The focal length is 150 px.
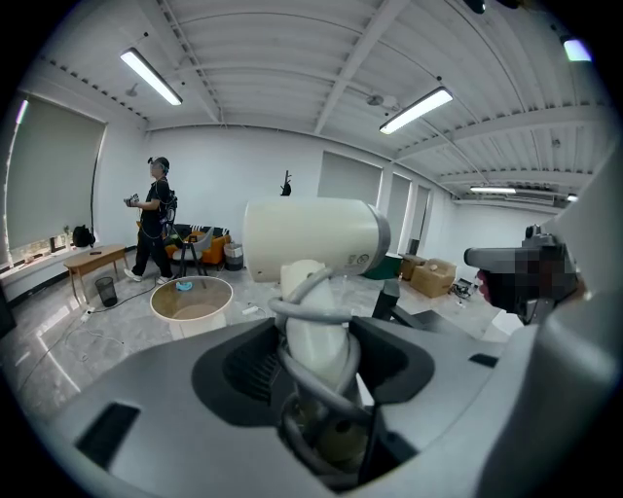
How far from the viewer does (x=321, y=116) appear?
170.0 centimetres

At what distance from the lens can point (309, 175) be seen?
248.2 centimetres

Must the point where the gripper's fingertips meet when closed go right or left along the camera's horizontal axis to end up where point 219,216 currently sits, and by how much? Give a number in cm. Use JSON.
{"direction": "left", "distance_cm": 158.9}

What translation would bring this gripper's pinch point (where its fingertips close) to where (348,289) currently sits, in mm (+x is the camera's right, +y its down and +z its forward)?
(562, 564, 2067)

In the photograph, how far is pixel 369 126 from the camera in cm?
188.3

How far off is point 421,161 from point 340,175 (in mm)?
1920

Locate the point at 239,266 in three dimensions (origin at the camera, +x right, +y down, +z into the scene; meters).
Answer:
(-1.142, 0.282, 2.191)

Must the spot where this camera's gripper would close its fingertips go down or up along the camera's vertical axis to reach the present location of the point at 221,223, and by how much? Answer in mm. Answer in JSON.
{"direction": "up", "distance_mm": 505}

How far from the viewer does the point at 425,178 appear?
10.003 ft

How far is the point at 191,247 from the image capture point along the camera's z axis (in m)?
1.31

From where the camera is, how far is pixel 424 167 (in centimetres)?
268.5

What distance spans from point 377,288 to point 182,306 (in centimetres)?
251.7

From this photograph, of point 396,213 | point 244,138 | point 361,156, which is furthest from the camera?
point 396,213

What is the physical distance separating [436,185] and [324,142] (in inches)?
128.72

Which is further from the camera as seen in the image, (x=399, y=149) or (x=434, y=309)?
(x=399, y=149)

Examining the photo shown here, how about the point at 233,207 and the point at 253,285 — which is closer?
the point at 253,285

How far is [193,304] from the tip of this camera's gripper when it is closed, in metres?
1.26

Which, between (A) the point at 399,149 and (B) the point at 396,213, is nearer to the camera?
(A) the point at 399,149

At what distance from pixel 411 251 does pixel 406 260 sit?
1.18 metres

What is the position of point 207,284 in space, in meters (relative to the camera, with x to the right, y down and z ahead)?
(-0.851, 0.289, 1.041)

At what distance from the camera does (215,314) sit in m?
0.69

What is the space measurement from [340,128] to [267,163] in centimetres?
141.8

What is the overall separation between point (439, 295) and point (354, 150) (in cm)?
324.1

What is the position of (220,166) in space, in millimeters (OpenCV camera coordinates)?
(-1534, -1391, 2046)

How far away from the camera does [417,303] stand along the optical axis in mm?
1889

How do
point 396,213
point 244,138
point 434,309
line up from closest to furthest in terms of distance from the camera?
point 434,309
point 244,138
point 396,213

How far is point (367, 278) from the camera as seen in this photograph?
2.66 metres
